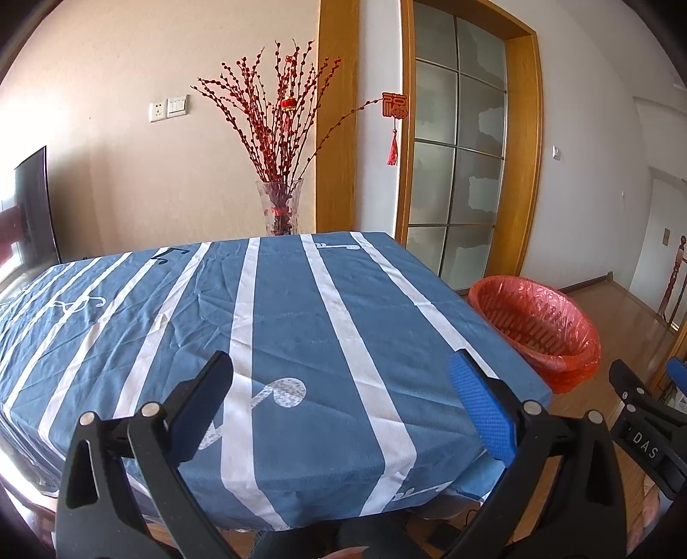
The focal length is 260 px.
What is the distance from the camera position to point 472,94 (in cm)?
117.5

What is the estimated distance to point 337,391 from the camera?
23.9 cm

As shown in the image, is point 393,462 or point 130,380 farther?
point 130,380

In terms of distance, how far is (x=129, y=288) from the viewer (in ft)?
1.28

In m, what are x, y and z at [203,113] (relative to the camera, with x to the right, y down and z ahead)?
(-0.518, -0.627, 0.740)

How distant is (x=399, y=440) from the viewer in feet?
0.62

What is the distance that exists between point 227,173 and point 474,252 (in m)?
1.62

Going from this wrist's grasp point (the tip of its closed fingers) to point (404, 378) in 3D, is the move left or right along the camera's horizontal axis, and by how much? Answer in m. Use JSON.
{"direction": "right", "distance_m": 0.065}

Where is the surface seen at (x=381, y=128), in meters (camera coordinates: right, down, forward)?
(0.163, -0.618, 0.938)

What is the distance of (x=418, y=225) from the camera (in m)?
1.51

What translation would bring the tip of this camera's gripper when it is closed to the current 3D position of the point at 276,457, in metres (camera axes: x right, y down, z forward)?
(-0.052, 0.105, 0.041)

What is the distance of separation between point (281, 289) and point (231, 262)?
16.5 cm

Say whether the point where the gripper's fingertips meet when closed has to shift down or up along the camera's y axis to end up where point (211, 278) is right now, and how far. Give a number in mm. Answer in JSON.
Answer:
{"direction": "up", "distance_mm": 39}

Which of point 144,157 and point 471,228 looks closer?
point 144,157

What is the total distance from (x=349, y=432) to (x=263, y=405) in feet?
0.27

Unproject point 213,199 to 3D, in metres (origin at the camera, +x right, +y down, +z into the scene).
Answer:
(-0.499, -0.316, 0.905)

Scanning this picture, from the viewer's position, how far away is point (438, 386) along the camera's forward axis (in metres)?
0.24

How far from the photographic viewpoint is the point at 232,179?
2.932 feet

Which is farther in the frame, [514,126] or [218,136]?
[514,126]

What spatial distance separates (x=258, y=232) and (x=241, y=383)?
0.86 metres

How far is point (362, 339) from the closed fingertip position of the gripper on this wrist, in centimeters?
18.6

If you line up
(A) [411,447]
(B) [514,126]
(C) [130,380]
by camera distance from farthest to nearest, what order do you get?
(B) [514,126]
(C) [130,380]
(A) [411,447]

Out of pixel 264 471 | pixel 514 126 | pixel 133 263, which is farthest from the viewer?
pixel 514 126

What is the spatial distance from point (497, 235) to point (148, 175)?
205.9 cm

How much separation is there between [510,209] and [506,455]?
185.0 centimetres

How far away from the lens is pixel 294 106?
0.40 meters

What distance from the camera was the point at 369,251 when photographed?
57.6 cm
